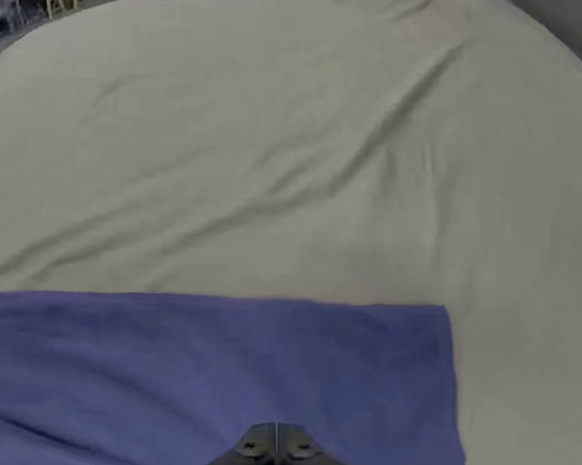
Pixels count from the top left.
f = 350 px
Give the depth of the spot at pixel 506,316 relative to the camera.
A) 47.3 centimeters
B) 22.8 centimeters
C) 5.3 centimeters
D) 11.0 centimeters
B
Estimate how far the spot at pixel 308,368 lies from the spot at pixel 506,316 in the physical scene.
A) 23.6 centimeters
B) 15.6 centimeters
B
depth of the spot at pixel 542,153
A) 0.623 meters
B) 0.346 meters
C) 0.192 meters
B
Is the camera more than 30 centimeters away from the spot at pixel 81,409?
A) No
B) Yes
A
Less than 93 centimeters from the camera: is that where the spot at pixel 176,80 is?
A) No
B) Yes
B
